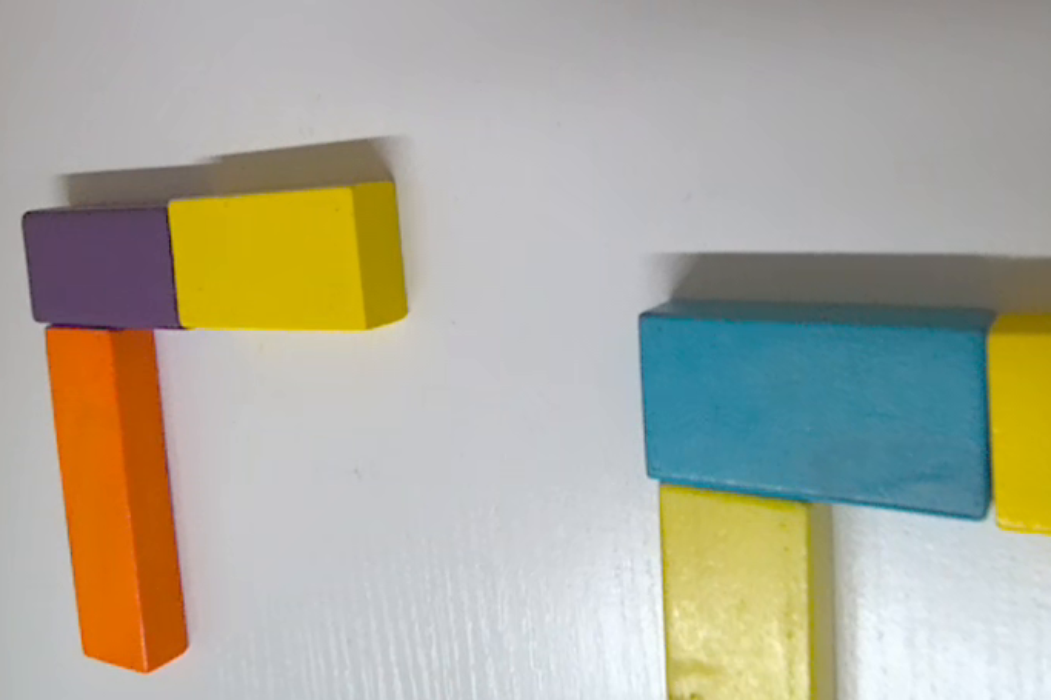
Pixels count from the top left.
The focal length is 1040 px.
(1) Would you mind estimating how wide the teal block at (793, 400) is? (Unit: cm)
Solution: about 3.1cm
(2) What's the depth to the teal block at (793, 400)? (Unit: cm)
Solution: about 17.4cm
(3) Between the long orange bar at (105, 374) and the teal block at (793, 400), how far is it? (Unit: cm)
Solution: about 18.0cm
(4) How long is the teal block at (793, 400) at its longest point? (Unit: cm)
Solution: about 5.7cm
